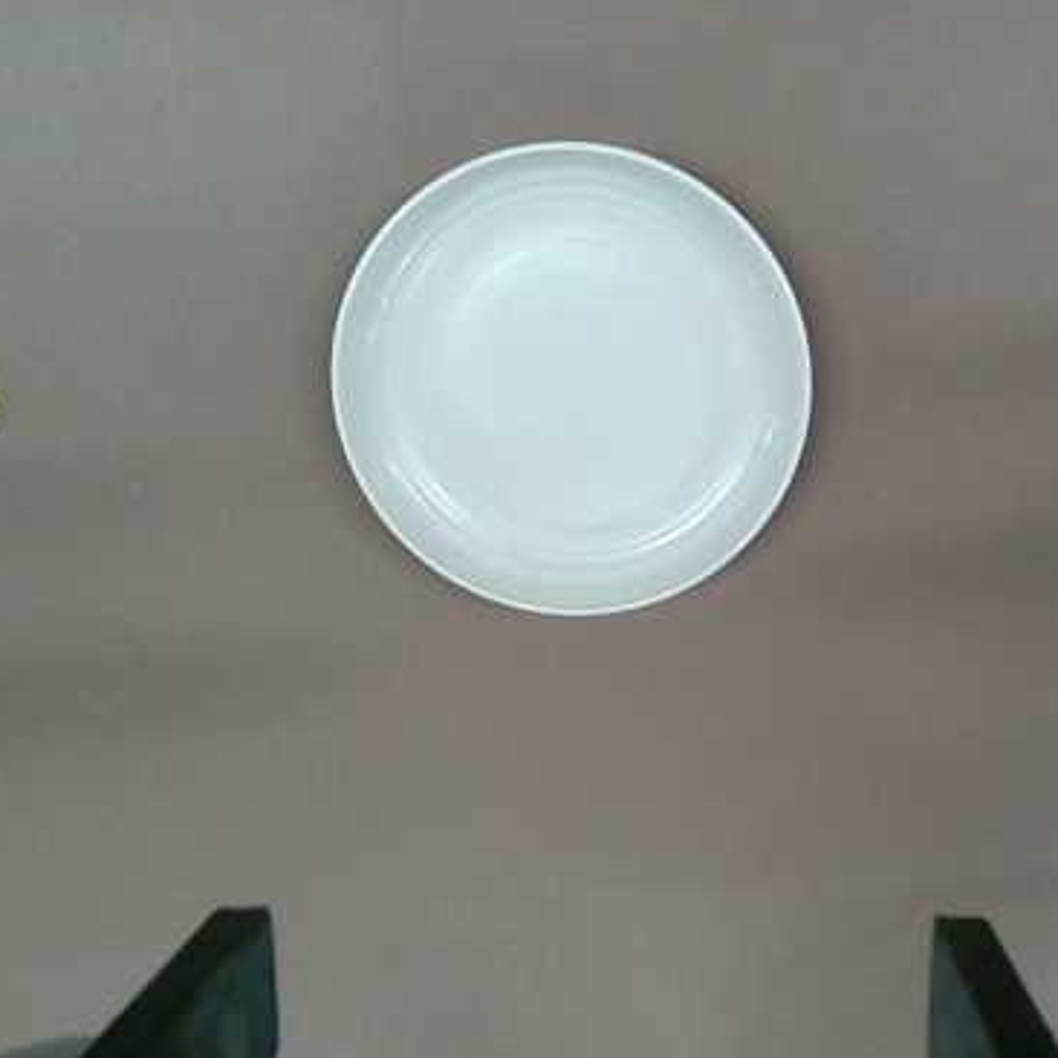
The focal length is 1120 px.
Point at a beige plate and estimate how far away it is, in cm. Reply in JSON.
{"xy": [573, 380], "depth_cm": 48.2}
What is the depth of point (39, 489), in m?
0.50
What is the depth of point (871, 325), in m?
0.48
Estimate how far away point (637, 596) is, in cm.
49.7
